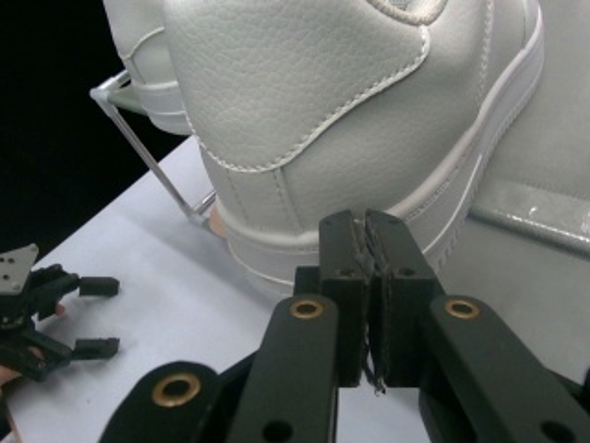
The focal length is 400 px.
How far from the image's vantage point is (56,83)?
1.181 meters

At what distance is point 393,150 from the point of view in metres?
0.116

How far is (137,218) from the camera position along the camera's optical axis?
575mm

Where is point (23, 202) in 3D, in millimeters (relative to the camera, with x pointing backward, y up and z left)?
(-1218, 57, 787)

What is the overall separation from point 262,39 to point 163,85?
0.567ft

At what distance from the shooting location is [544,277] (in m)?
0.319

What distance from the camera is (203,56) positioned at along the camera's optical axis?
0.106 meters

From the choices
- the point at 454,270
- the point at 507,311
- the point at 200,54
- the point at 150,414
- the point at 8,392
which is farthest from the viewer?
the point at 8,392

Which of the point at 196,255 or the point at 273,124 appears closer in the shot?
the point at 273,124

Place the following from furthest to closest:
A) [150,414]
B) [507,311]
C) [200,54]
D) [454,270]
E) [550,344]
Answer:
[454,270], [507,311], [550,344], [200,54], [150,414]

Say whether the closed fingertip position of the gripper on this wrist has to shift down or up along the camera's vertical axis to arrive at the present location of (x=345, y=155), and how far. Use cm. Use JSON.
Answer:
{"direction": "up", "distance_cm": 2.5}

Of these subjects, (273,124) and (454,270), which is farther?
(454,270)

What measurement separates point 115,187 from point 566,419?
4.907 ft

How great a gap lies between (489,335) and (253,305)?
361 mm

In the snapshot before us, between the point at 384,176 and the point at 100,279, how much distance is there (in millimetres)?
443

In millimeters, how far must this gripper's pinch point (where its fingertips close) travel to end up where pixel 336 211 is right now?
20

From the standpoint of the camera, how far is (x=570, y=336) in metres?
0.285

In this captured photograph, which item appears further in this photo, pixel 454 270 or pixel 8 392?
pixel 8 392

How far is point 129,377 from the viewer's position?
0.407 metres

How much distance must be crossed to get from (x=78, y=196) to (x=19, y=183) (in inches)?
6.35

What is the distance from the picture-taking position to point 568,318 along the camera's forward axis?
29.3 centimetres

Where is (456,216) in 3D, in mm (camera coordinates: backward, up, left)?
(-156, 2, -65)

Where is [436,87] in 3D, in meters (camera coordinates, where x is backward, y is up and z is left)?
(-0.110, 0.038, -0.040)

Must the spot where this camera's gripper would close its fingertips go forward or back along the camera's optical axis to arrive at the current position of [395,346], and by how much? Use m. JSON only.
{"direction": "back", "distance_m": 0.034}

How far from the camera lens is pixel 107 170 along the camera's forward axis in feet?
4.469

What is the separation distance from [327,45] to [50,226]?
4.654ft

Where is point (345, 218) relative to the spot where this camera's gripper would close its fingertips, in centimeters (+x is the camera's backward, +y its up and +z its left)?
(-0.4, 0.7, 0.2)
